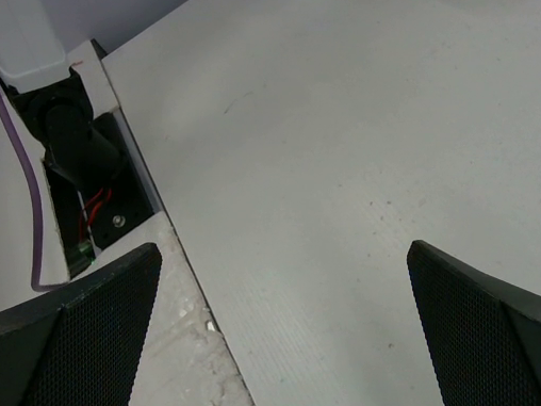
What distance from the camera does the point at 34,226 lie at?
49.6 centimetres

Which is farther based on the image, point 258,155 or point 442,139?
point 258,155

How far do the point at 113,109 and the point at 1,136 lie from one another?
196 mm

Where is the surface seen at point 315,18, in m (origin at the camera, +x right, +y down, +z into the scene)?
(0.057, -0.234, 0.522)

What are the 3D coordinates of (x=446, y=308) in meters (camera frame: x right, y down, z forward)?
(0.048, 0.029, 0.113)

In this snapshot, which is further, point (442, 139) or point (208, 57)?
point (208, 57)

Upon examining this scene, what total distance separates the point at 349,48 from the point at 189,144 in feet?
0.72

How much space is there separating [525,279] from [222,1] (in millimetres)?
540

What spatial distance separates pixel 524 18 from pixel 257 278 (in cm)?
37.5

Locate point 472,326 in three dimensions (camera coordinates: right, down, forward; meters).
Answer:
(0.048, 0.029, 0.098)

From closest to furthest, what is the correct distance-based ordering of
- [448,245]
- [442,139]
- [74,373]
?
[74,373]
[448,245]
[442,139]

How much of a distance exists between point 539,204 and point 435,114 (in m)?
0.13

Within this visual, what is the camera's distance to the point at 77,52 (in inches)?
26.35

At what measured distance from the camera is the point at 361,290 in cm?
34.4

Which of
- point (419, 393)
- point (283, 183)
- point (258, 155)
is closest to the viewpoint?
point (419, 393)

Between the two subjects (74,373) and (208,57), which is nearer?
(74,373)

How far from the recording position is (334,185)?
1.307 ft

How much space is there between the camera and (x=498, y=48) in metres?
0.40

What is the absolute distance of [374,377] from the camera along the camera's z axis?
1.017 feet

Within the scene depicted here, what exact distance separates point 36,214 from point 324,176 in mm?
342

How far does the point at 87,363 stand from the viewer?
9.8cm

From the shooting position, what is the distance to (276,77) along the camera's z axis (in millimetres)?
497

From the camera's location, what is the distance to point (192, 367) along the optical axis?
36.0 centimetres
